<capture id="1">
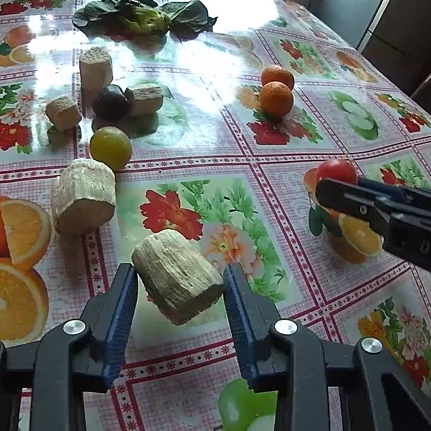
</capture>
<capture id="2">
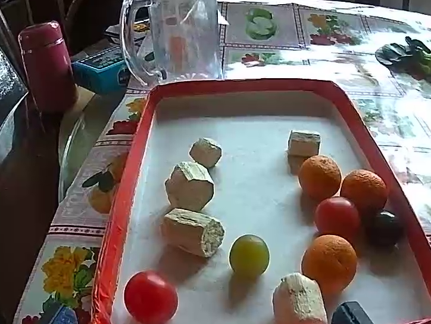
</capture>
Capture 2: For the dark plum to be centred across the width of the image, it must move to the left.
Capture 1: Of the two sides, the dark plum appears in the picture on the left.
